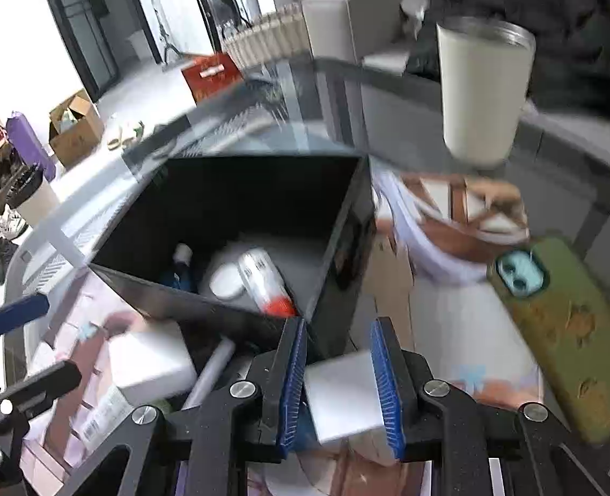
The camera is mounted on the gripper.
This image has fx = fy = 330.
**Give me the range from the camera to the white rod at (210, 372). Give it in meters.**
0.194m

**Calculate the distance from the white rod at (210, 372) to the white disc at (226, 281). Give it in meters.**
0.078m

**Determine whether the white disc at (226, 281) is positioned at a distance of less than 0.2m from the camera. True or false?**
False

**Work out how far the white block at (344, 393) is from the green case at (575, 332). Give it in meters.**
0.153m

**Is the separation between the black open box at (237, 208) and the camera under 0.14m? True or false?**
False

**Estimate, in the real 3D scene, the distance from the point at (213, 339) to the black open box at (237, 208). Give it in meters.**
0.111m

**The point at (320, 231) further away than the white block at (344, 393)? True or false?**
True

